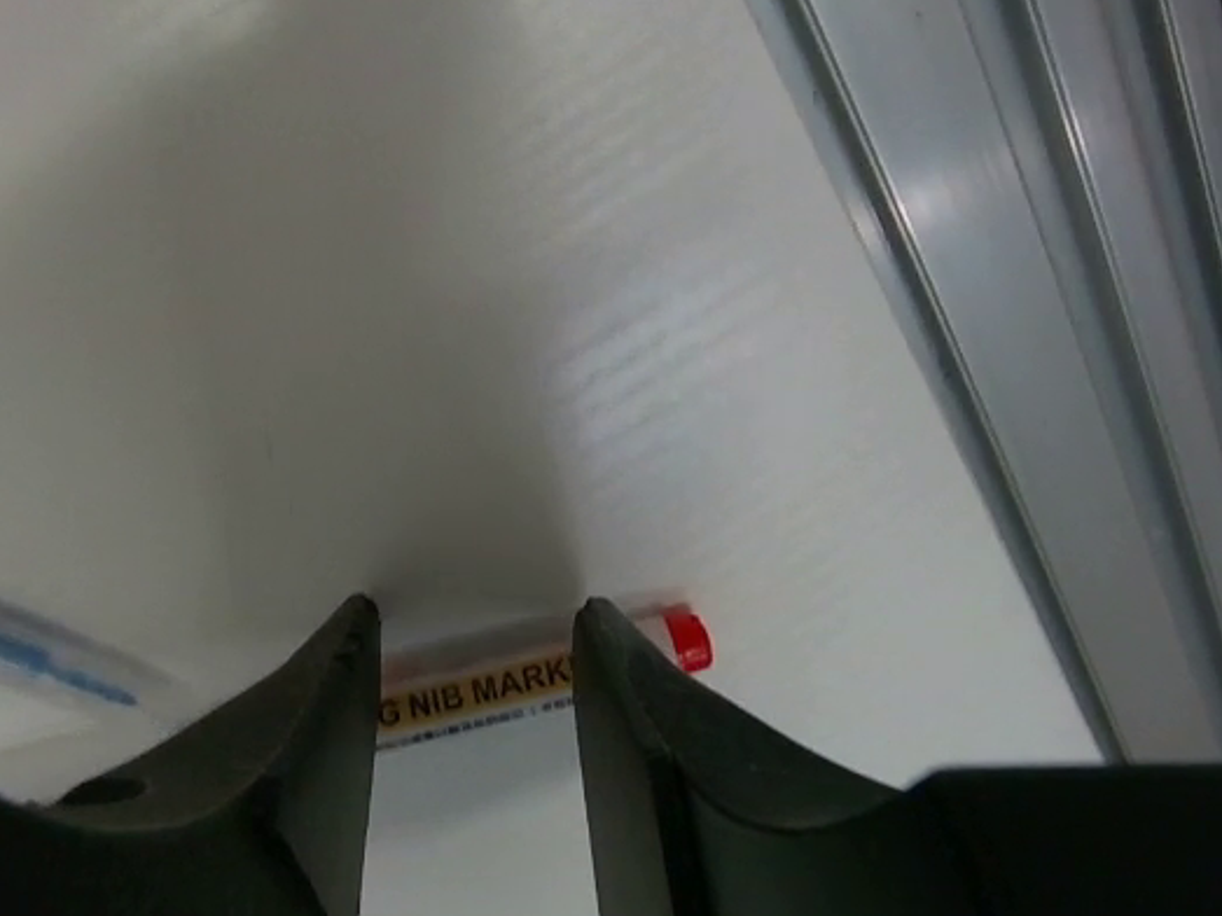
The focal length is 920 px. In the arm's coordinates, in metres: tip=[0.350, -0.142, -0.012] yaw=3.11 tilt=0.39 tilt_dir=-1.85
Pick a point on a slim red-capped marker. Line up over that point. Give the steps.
Slim red-capped marker: at (477, 685)
Where the gripper would land: (474, 605)
Gap right in the image: about 0.000 m
Gap up in the image: about -0.015 m
Image right, in the arm's axes = (cos(yaw), sin(yaw)) = (cos(3.11), sin(3.11)) = (-1.000, 0.032)
Image up, in the arm's axes = (-sin(yaw), cos(yaw)) = (-0.032, -1.000)
Move = gap right * image right + gap up * image up = 0.000 * (-1.000, 0.032) + (-0.015) * (-0.032, -1.000) = (0.000, 0.015) m
Goal = tip + move = (0.350, -0.142) + (0.000, 0.015) = (0.350, -0.127) m
Distance to move = sqrt(0.000^2 + 0.015^2) = 0.015 m
Lined up before the move (within 0.02 m)? 0.015 < 0.02, so yes
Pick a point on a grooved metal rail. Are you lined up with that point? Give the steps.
Grooved metal rail: at (1038, 253)
Where the gripper would land: (474, 605)
Gap right in the image: about 0.089 m
Gap up in the image: about 0.054 m
Image right, in the arm's axes = (cos(yaw), sin(yaw)) = (cos(3.11), sin(3.11)) = (-1.000, 0.032)
Image up, in the arm's axes = (-sin(yaw), cos(yaw)) = (-0.032, -1.000)
Move = gap right * image right + gap up * image up = 0.089 * (-1.000, 0.032) + 0.054 * (-0.032, -1.000) = (-0.091, -0.051) m
Goal = tip + move = (0.350, -0.142) + (-0.091, -0.051) = (0.259, -0.193) m
Distance to move = sqrt((-0.091)^2 + (-0.051)^2) = 0.104 m
Lined up (within 0.02 m)? 0.104 >= 0.02, so no
